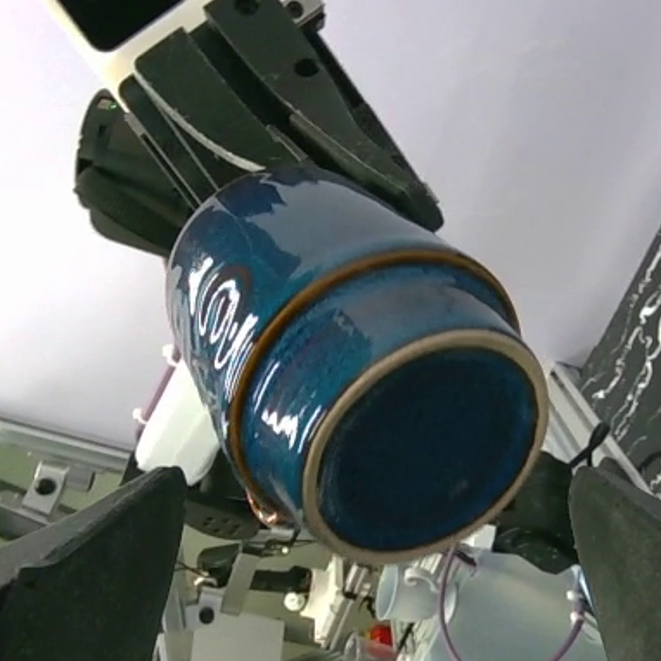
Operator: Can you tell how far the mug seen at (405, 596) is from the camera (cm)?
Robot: 93.1 cm.
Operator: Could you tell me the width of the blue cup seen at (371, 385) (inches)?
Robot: 2.3 in or so.
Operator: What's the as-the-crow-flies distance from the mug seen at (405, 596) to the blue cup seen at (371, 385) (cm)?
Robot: Straight line: 87.4 cm.
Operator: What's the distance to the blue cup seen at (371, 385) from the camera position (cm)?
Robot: The depth is 10.4 cm.
